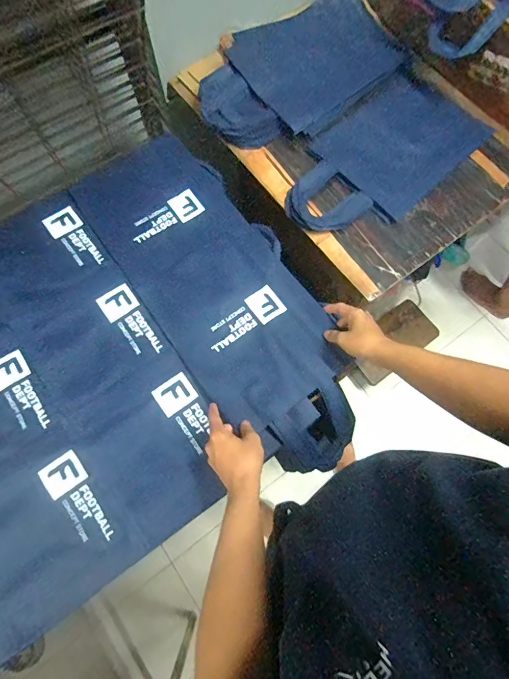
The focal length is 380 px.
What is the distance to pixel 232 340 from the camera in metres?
0.67

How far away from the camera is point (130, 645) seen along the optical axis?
121.1 cm

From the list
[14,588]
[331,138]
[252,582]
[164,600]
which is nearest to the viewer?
[252,582]

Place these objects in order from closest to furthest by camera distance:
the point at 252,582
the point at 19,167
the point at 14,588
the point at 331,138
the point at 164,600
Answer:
the point at 252,582, the point at 14,588, the point at 19,167, the point at 331,138, the point at 164,600

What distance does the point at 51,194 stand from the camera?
740 mm

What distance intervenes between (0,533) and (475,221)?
3.377 ft

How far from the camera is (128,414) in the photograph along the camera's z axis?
0.64m

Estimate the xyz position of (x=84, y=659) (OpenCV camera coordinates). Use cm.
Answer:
(-52.7, 99.2, 118.3)

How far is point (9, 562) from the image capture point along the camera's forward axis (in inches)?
22.96

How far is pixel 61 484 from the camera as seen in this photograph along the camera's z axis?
1.976ft

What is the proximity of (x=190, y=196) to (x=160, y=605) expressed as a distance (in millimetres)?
1276

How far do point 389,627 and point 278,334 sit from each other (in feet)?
1.41

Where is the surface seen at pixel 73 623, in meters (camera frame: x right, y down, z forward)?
(-0.576, 0.901, 1.215)

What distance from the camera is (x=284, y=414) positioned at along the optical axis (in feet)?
2.04

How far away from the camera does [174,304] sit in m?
0.69

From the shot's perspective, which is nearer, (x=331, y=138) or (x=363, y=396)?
(x=331, y=138)

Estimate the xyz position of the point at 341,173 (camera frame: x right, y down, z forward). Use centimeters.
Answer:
(18.4, -34.8, 79.6)

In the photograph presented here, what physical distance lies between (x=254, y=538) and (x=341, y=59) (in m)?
1.06

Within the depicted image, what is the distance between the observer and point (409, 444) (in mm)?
1370

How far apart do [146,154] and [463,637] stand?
89.0cm

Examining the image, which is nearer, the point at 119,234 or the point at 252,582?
the point at 252,582

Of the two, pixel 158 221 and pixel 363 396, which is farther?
pixel 363 396

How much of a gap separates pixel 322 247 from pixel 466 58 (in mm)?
546
